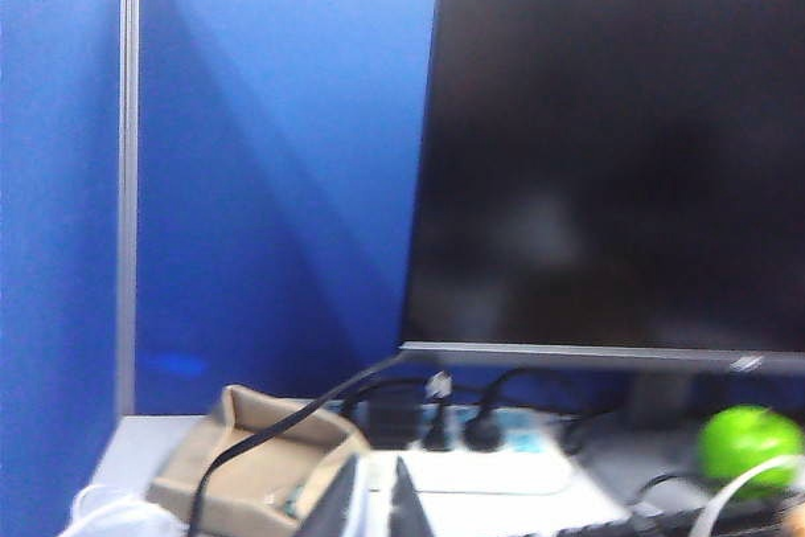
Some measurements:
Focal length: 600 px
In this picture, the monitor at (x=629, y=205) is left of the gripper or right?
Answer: Right.
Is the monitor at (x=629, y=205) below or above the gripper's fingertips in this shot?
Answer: Above.
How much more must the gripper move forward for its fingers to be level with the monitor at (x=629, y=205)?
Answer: 361mm.
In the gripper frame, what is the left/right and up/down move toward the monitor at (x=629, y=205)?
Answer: 161mm to the right and 139mm down.
